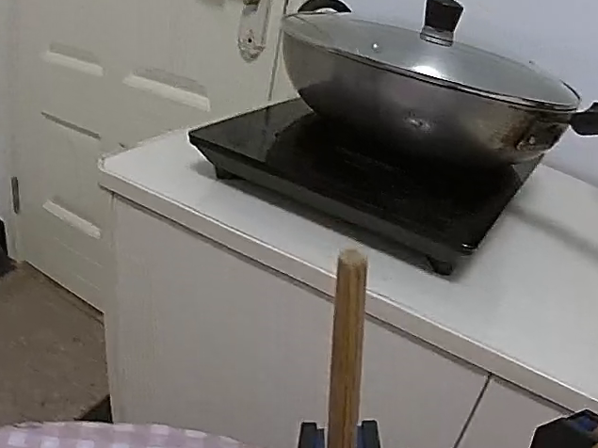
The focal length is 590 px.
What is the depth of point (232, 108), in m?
1.018
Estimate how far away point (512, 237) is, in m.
0.565
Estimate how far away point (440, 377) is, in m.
0.435
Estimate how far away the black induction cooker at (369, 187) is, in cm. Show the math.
Actual span ~ 27.9 cm
Endpoints: (192, 130), (492, 227)
Apparent span = sqrt((492 - 192)**2 + (227 - 130)**2) = 315 px
Depth = focal length * actual span / apparent span = 590 * 27.9 / 315 = 52.3 cm
